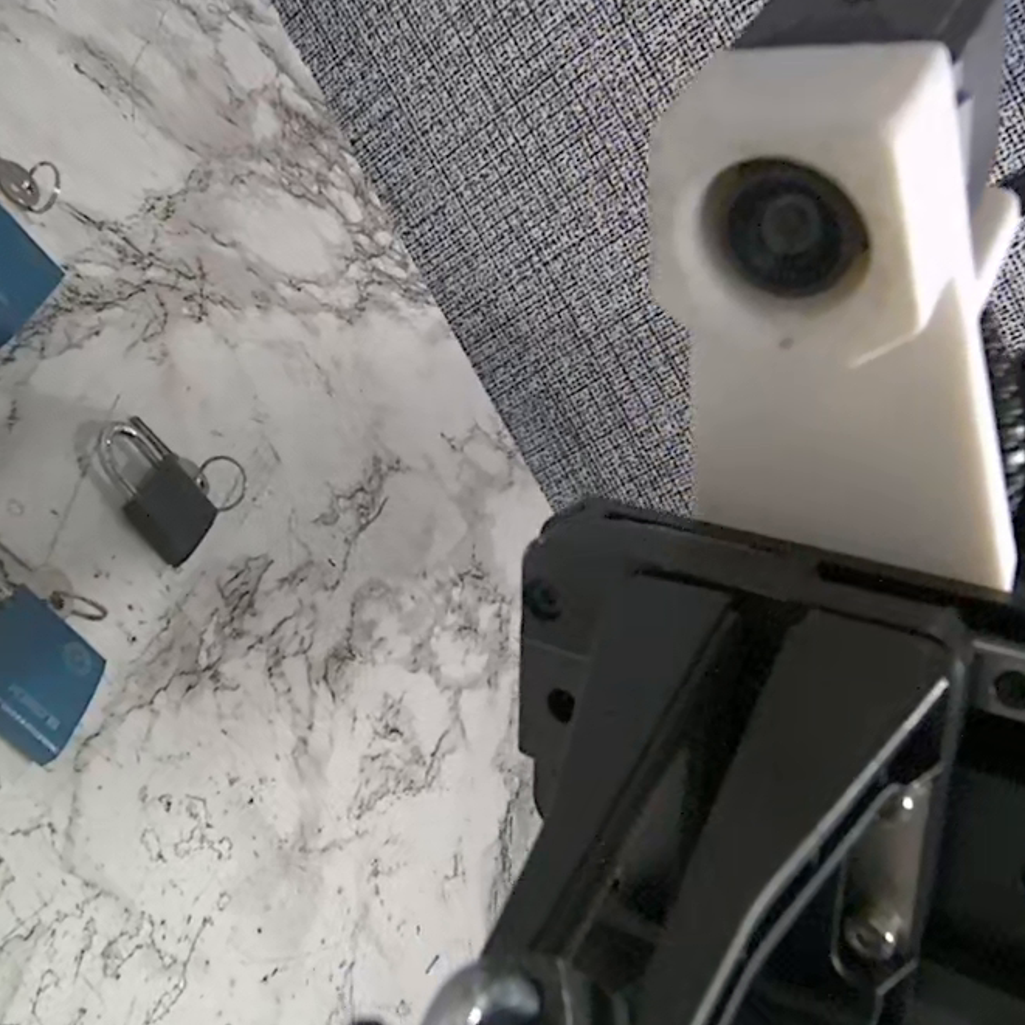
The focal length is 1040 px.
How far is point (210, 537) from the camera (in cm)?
40.2
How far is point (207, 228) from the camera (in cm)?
49.5
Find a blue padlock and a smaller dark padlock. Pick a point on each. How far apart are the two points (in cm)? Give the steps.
Blue padlock: at (28, 670), depth ≈ 29.4 cm
Smaller dark padlock: at (163, 489), depth ≈ 38.1 cm
Gap across the image ≈ 5.1 cm
Depth gap = 38.1 − 29.4 = 8.7 cm
Total distance = √(gap across the image² + depth gap²) = √(5.1² + 8.7²) = 10.1 cm
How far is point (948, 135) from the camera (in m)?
0.12
